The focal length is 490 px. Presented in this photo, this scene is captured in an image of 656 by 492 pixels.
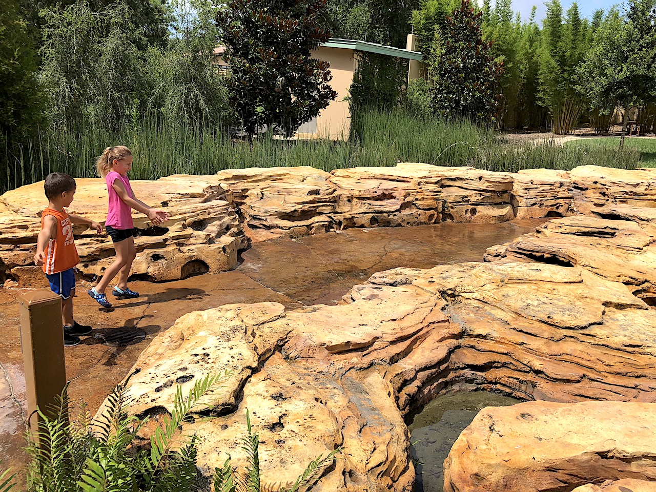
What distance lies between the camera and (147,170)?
7227 mm

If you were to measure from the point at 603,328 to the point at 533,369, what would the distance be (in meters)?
0.58

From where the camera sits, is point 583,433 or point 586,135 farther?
point 586,135

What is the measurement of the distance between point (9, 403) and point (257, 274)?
2787mm

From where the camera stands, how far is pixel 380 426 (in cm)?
234

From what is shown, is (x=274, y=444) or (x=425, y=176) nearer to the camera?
(x=274, y=444)

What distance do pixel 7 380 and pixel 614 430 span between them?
3.28 meters

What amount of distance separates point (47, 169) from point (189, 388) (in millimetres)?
5325

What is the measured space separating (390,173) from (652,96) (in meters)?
11.7

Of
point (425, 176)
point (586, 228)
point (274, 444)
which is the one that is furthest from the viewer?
point (425, 176)

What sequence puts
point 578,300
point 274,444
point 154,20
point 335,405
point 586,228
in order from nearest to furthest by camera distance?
1. point 274,444
2. point 335,405
3. point 578,300
4. point 586,228
5. point 154,20

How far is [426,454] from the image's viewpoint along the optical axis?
8.98ft

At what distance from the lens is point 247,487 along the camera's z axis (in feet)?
5.66

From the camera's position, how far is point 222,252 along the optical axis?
17.2 ft

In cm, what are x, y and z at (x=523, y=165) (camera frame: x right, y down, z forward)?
(438, -180, 1102)

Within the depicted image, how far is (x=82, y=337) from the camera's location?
11.6 feet

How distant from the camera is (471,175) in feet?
27.1

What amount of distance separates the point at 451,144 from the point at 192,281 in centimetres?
770

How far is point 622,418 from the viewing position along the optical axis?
2.36m

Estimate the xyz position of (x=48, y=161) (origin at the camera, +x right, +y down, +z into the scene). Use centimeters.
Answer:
(-343, -104, 602)

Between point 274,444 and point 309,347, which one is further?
point 309,347

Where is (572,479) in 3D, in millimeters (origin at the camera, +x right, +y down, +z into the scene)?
(1089, 1039, 2182)

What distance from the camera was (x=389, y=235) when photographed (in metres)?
7.12
